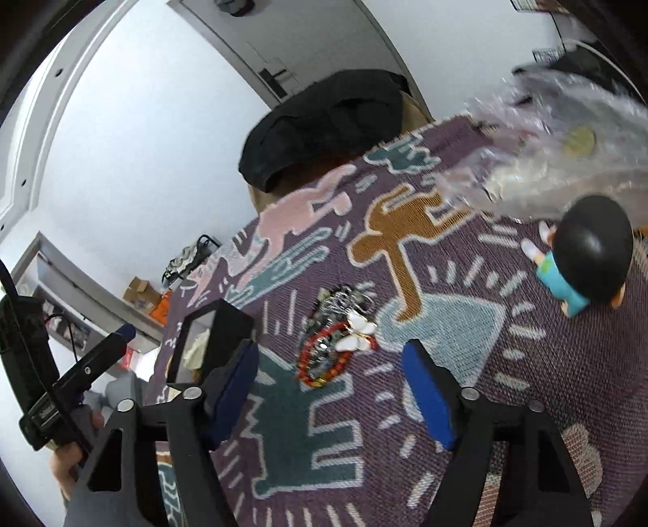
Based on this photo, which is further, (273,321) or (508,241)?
(273,321)

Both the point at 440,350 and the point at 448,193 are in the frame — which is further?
the point at 448,193

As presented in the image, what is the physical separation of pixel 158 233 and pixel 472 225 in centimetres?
227.4

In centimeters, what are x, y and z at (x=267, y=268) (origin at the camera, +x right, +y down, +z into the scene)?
(-9.6, -1.7, 39.2)

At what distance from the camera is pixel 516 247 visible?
176 mm

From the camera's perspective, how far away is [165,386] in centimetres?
38.5

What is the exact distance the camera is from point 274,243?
42.6 centimetres

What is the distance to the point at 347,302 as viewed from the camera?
0.253m

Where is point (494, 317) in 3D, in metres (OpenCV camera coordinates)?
(0.129, 0.030, 0.161)

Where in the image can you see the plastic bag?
(547, 162)

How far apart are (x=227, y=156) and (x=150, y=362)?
2598 mm

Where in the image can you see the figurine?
(583, 264)

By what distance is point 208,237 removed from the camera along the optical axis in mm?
1847

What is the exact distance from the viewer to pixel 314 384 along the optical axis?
0.706ft

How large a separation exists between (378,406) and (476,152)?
0.281 metres

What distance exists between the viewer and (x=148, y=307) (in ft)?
7.232

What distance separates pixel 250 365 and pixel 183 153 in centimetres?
184.0

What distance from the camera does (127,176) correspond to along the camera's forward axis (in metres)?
1.355

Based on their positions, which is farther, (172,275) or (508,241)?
(172,275)
